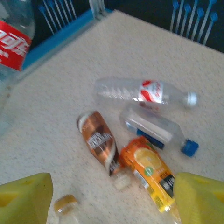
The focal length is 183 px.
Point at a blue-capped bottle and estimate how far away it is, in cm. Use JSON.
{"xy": [156, 128], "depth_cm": 35.9}
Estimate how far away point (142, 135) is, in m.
0.366
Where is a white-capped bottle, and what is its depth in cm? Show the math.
Position in the image: (142, 92)
Opposite edges: (94, 85), (197, 96)
Size in pixels = √((197 - 94)² + (96 - 85)²) = 104 px
Physical size ≈ 22.7 cm
Depth = focal length × physical size / size in pixels = 183 × 22.7 / 104 = 39.9 cm
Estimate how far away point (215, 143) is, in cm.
37.6
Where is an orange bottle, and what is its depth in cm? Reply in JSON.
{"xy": [148, 170], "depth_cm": 31.1}
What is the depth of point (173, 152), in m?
0.380
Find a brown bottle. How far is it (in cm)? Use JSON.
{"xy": [98, 140], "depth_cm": 35.4}
